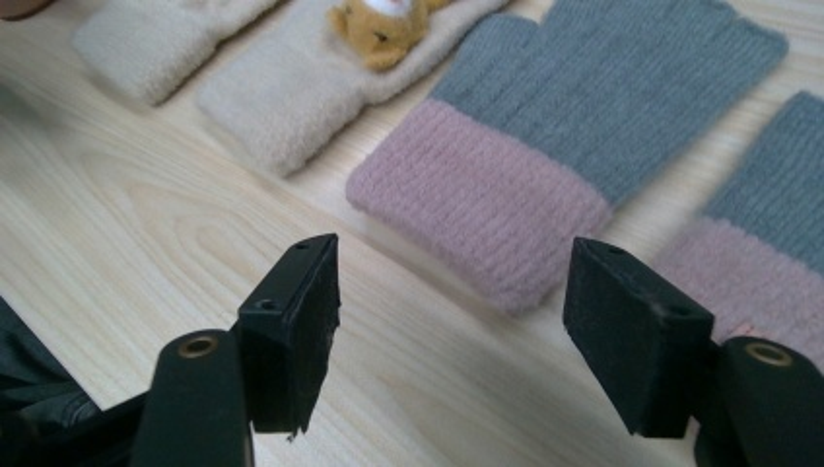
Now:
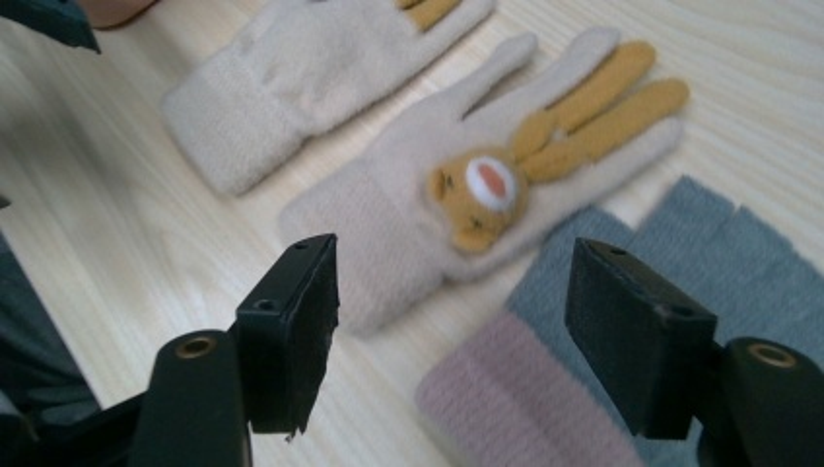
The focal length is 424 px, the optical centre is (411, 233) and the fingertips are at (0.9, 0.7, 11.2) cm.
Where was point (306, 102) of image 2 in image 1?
[212, 7]
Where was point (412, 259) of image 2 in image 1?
[327, 86]
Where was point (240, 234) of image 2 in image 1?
[162, 135]
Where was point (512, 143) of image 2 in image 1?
out of view
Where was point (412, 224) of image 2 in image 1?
[324, 66]
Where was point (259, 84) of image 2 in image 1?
[166, 3]
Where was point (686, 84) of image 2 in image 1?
out of view
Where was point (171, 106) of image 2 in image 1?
[80, 36]
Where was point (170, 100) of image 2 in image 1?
[77, 33]
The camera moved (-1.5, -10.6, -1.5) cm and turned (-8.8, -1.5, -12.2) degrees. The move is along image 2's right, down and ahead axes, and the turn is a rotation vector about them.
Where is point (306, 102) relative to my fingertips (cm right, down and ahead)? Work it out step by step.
In image 1: (212, 7)
Lens distortion: small
Corrected for the turn = (212, 7) rotated by (8.8, 1.5, 12.2) degrees = (269, -123)
Parallax in y = -123 - 102 = -225 px
Pixels from centre = -123 - 233 = -356 px
Depth = (focal length · move down - pixels from centre · move ahead) / parallax = (424 · (-10.6) - (-356) · (-1.5)) / (-225) = (-4494.4 - 534) / (-225) = -5028.4 / (-225) = 22.3 cm
Right of the camera = (x - centre x) · depth / focal length = (306 - 411) · 22.3 / 424 = -5.5 cm
Down from the camera = (y - centre y) · depth / focal length = (102 - 233) · 22.3 / 424 = -6.9 cm
Offset = (right, down, depth) - fingertips = (-5.5, -6.9, 22.3) - (0.9, 0.7, 11.2) = (-6.4, -7.6, 11.1) cm
Between the fingers? no
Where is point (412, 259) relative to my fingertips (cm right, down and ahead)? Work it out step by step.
In image 1: (327, 86)
Lens distortion: small
Corrected for the turn = (327, 86) rotated by (8.8, 1.5, 12.2) degrees = (375, -5)
Parallax in y = -5 - 259 = -264 px
Pixels from centre = -5 - 233 = -238 px
Depth = (focal length · move down - pixels from centre · move ahead) / parallax = (424 · (-10.6) - (-238) · (-1.5)) / (-264) = (-4494.4 - 357) / (-264) = -4851.4 / (-264) = 18.4 cm
Right of the camera = (x - centre x) · depth / focal length = (412 - 411) · 18.4 / 424 = 0.0 cm
Down from the camera = (y - centre y) · depth / focal length = (259 - 233) · 18.4 / 424 = 1.1 cm
Offset = (right, down, depth) - fingertips = (0.0, 1.1, 18.4) - (0.9, 0.7, 11.2) = (-0.9, 0.4, 7.2) cm
Between the fingers? no
